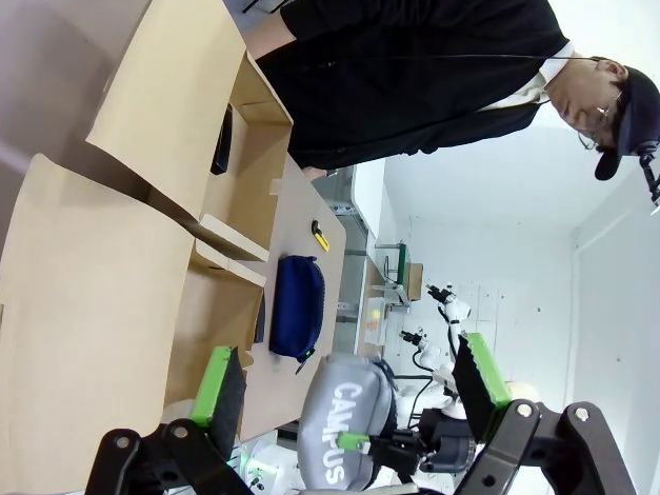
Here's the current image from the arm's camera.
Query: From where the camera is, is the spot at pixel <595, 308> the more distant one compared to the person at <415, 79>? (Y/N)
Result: Y
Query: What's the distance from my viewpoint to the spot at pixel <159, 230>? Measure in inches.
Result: 13.0 in
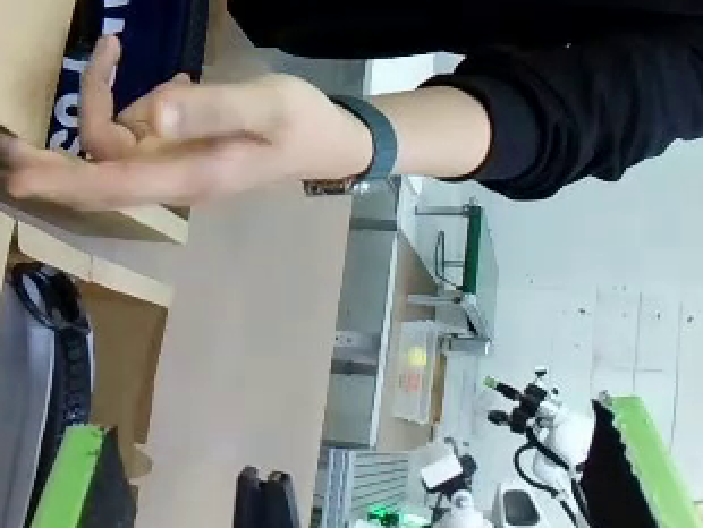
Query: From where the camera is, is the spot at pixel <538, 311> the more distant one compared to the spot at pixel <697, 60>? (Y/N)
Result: Y
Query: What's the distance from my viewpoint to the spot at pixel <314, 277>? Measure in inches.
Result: 44.4 in
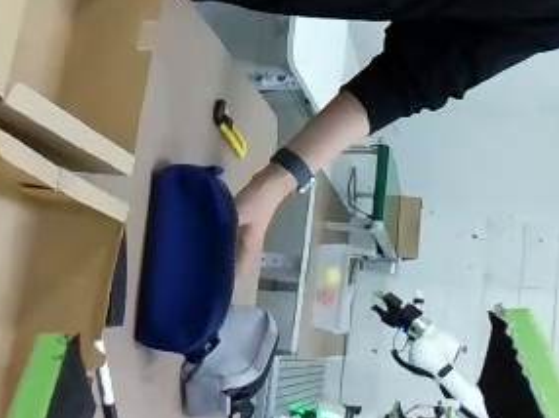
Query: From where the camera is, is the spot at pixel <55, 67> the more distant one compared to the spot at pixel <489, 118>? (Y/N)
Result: N
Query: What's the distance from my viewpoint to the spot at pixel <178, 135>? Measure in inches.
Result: 33.3 in
